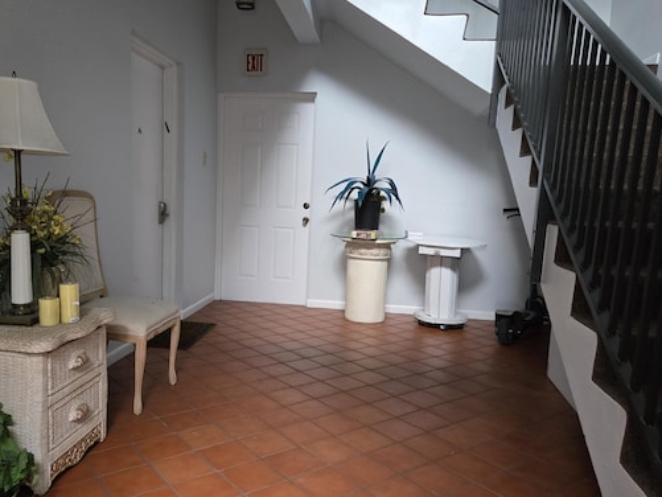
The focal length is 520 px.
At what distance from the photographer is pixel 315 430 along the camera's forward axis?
2.45m

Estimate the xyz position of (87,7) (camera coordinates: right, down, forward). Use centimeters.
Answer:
(-130, -129, 270)

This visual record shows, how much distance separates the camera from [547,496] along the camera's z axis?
6.66 feet

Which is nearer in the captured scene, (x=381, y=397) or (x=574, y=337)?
(x=574, y=337)

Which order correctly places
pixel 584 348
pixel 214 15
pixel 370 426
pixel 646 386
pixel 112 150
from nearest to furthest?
pixel 646 386
pixel 584 348
pixel 370 426
pixel 112 150
pixel 214 15

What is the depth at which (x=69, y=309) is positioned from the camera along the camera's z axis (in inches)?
76.8

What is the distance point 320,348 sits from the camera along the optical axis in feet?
12.2

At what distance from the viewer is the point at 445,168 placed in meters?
4.71

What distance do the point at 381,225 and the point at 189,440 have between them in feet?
9.89

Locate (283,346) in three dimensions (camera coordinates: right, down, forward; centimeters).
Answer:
(-35, 71, 369)

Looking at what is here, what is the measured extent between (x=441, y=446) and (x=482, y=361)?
4.49 ft

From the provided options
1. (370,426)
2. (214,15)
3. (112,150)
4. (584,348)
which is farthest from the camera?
(214,15)

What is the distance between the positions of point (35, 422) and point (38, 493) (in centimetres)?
27

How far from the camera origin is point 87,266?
8.59 feet

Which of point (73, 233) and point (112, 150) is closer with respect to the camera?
point (73, 233)

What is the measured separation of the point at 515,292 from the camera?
4.72 meters

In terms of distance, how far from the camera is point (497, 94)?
365 cm

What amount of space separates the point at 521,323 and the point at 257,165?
271 cm

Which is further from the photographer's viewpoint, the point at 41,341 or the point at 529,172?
the point at 529,172

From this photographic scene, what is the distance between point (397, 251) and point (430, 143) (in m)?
1.02

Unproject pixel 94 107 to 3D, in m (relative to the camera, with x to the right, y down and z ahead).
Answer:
(-1.33, -0.79, 2.82)

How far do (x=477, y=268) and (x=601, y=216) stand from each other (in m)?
3.06

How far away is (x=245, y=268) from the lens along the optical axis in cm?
506
